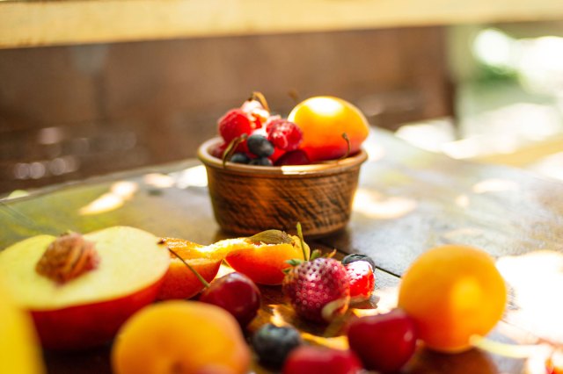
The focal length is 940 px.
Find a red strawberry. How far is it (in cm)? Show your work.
Location: (318, 289)
Endpoints: (284, 277), (349, 300)
Span in pixels = sqrt((349 - 284)**2 + (300 - 277)**2) = 69 px
Actual span ~ 3.3 cm
Distance = focal length * actual span / span in pixels = 940 * 3.3 / 69 = 45.0 cm
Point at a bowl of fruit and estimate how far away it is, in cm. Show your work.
Location: (286, 166)
Endpoints: (208, 187), (367, 136)
Span in pixels = sqrt((367 - 208)**2 + (187 - 136)**2) = 167 px
Actual span ~ 10.0 cm
Distance = focal length * actual span / span in pixels = 940 * 10.0 / 167 = 56.3 cm
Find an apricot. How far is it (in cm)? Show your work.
Location: (453, 296)
Endpoints: (425, 343), (481, 250)
Span in pixels = sqrt((481 - 425)**2 + (343 - 250)**2) = 109 px
Actual span ~ 4.9 cm
Distance = focal length * actual span / span in pixels = 940 * 4.9 / 109 = 42.3 cm
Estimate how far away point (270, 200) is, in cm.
56.1
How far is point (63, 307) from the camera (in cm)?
41.6
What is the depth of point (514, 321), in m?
0.47
